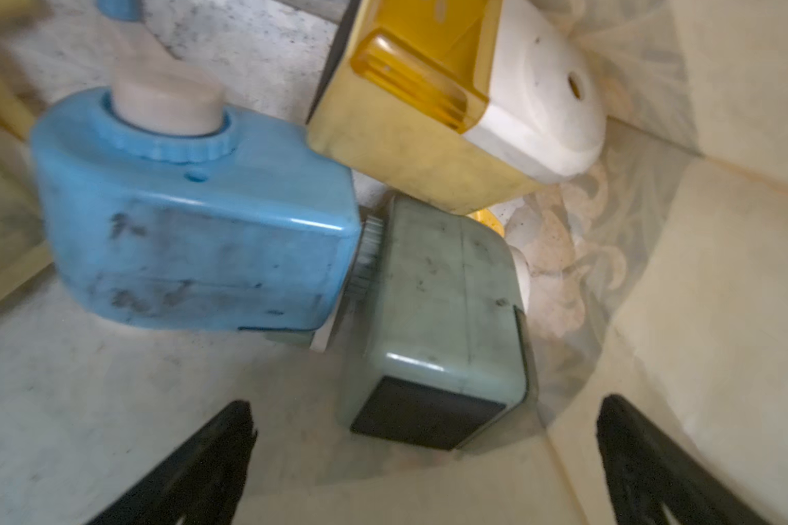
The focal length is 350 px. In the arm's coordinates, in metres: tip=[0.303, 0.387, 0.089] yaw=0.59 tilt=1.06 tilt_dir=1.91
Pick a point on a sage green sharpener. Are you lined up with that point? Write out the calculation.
Sage green sharpener: at (468, 325)
Going straight down, the gripper lands at: (357, 435)
Error right in the image ≈ 0.024 m
Error up in the image ≈ 0.032 m
Image right, in the arm's axes = (cos(yaw), sin(yaw)) = (cos(0.59), sin(0.59)) = (0.831, 0.556)
Image up, in the arm's axes = (-sin(yaw), cos(yaw)) = (-0.556, 0.831)
Move = error right * image right + error up * image up = 0.024 * (0.831, 0.556) + 0.032 * (-0.556, 0.831) = (0.002, 0.040) m
New position = tip + move = (0.303, 0.387) + (0.002, 0.040) = (0.305, 0.427) m
Length of the move = sqrt(0.002^2 + 0.040^2) = 0.040 m
Lined up (within 0.02 m)? 0.040 >= 0.02, so no
